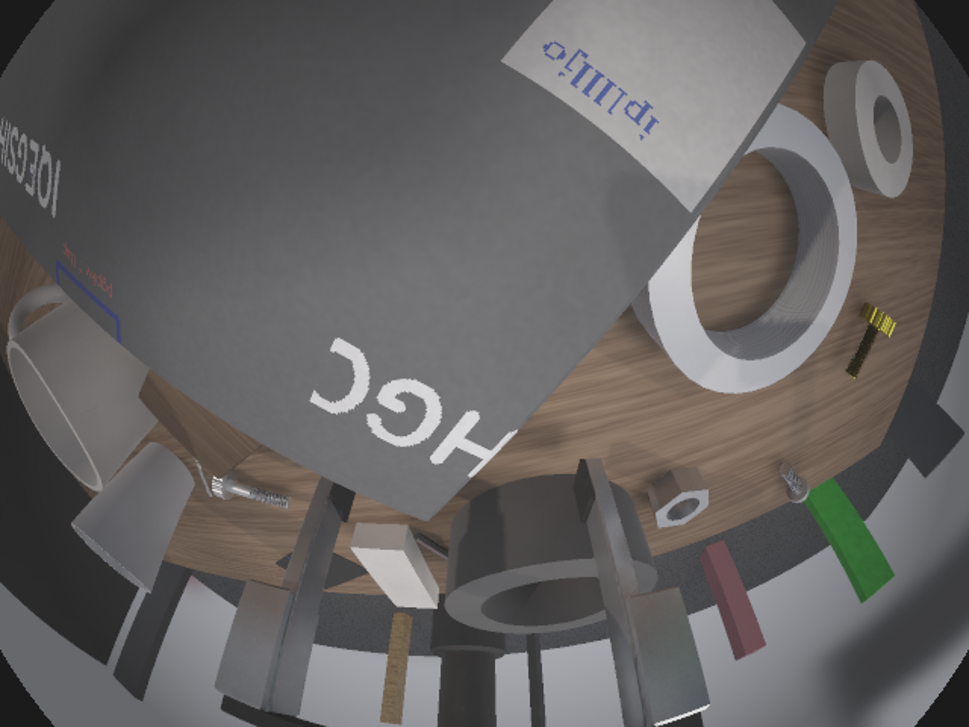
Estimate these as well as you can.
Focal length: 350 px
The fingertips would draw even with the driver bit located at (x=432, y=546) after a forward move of 13 mm.
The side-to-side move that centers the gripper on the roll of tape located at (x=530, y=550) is 28 mm right.
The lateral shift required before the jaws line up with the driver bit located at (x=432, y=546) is 23 mm left.
